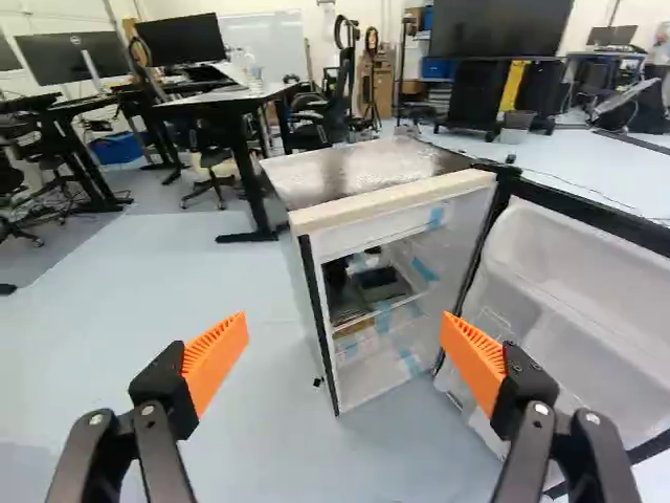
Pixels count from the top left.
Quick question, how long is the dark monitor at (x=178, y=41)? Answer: 0.53 m, roughly.
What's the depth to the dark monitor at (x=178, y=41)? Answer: Maybe 1.76 m.
